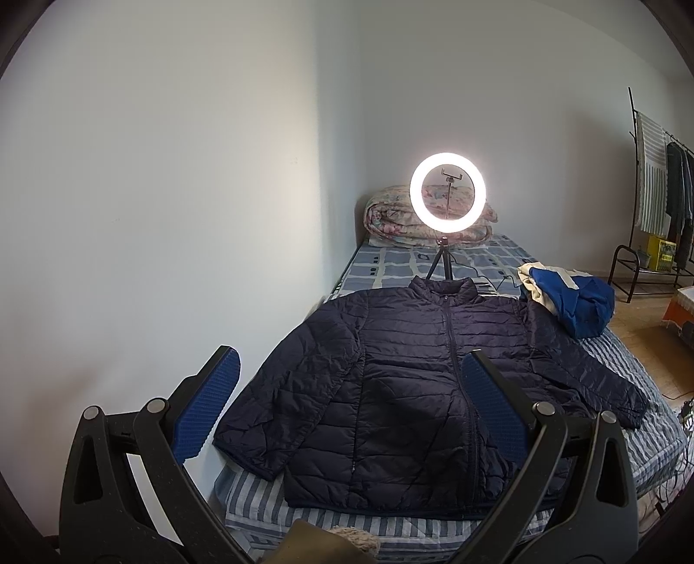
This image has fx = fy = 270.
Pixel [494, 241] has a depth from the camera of 1.482m.
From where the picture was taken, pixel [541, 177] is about 1.475m away.
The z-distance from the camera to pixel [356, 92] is 1.275m.
